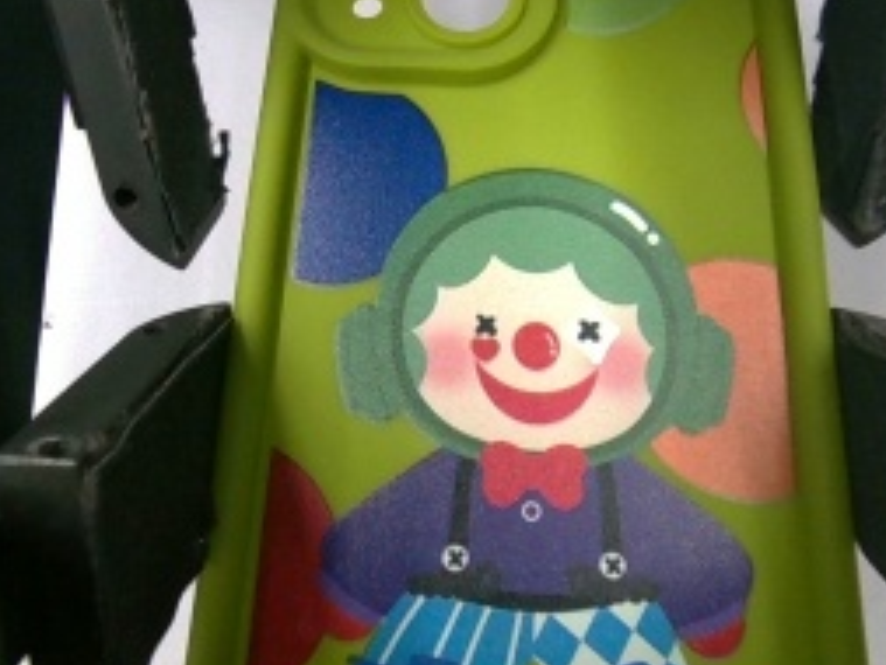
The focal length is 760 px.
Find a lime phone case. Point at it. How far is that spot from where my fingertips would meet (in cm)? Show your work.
Where the fingertips would meet: pixel (508, 335), depth ~ 11.2 cm
Lime phone case: pixel (534, 526), depth ~ 7.7 cm
Ahead = object depth - fingertip depth = 7.7 - 11.2 = -3.5 cm
Right of the fingertips ~ 0.0 cm
Down from the fingertips ~ 1.7 cm
Total distance = sqrt(ahead**2 + right**2 + down**2) = sqrt((-3.5)**2 + 0.0**2 + 1.7**2) = 3.9 cm
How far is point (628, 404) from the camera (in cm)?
8.1
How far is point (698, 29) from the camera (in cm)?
9.6
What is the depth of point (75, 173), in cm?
20.2
